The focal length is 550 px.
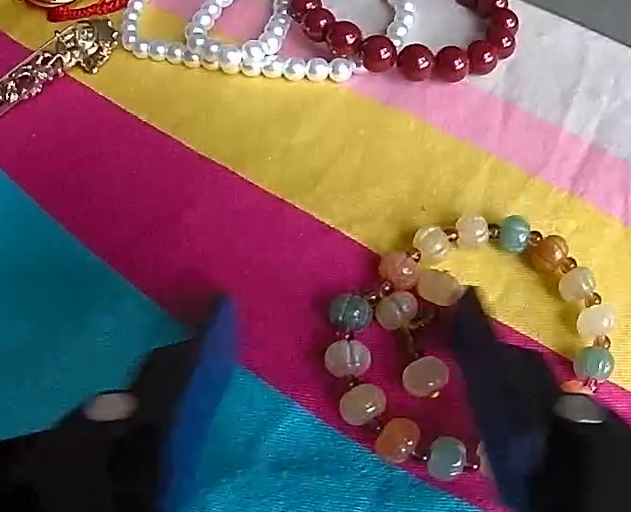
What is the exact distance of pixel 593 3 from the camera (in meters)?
0.17

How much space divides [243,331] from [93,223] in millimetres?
56

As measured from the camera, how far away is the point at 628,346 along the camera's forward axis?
0.12 meters

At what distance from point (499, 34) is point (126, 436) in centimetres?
16.2

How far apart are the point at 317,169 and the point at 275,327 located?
48 millimetres

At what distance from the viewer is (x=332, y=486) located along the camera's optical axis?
11.3 centimetres

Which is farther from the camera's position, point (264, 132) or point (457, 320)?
point (264, 132)

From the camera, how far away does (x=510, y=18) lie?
0.17 meters

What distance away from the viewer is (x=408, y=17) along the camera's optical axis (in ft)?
0.58

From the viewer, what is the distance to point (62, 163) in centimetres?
16.1

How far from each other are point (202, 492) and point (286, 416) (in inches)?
1.04

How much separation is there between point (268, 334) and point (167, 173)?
0.06 metres

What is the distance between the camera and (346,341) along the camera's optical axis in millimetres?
127

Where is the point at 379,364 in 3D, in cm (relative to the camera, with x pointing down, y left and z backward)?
(2.5, -1.5, -12.6)

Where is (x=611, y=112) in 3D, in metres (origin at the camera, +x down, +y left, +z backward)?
(-0.045, -0.099, -0.159)

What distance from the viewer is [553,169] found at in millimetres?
149

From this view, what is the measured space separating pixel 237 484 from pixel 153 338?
4.2 centimetres

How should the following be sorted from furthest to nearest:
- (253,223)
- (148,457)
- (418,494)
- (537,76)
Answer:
(537,76) > (253,223) > (418,494) > (148,457)

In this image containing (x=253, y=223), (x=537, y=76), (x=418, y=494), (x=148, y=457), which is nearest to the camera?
(x=148, y=457)

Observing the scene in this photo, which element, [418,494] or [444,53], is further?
[444,53]

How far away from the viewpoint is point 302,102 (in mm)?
167

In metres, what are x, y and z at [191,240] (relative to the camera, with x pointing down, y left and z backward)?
(-0.004, 0.033, -0.145)

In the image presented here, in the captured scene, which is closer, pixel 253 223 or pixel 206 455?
pixel 206 455
